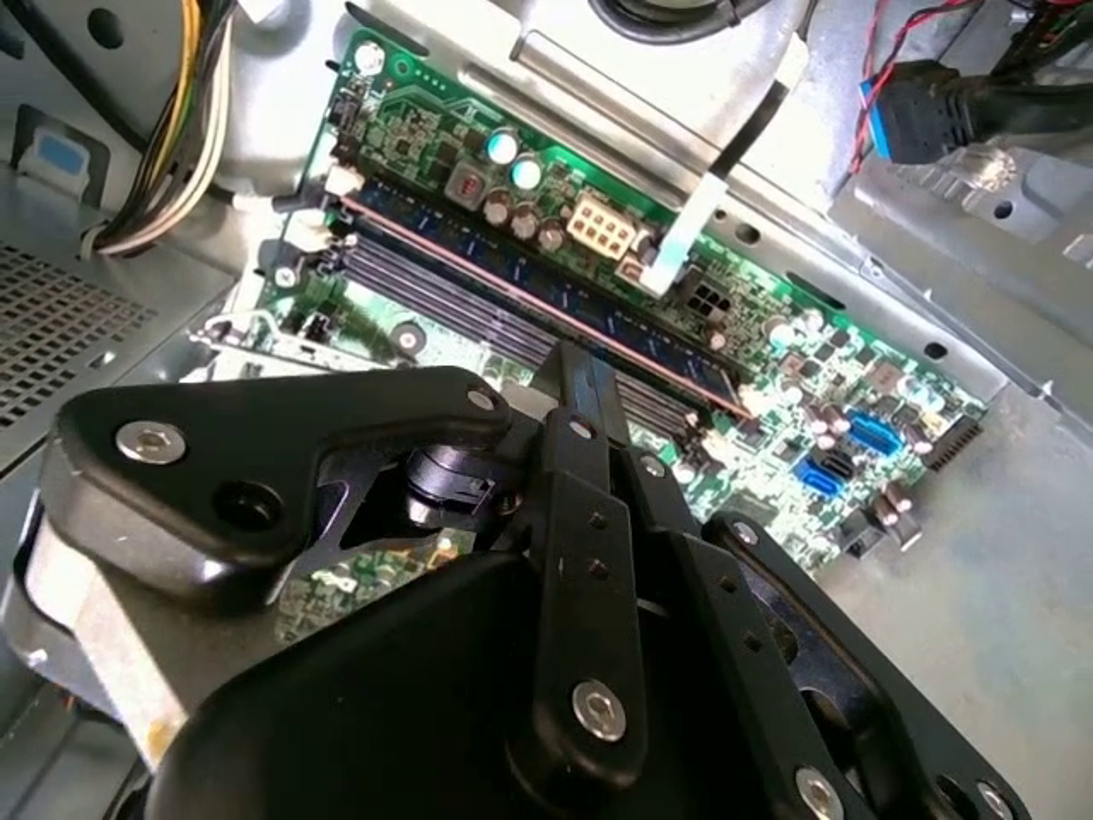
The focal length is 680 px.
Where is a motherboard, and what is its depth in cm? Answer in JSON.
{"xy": [480, 246], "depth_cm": 19.6}
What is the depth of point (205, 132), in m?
0.199
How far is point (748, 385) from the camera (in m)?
0.222
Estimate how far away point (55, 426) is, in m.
0.066
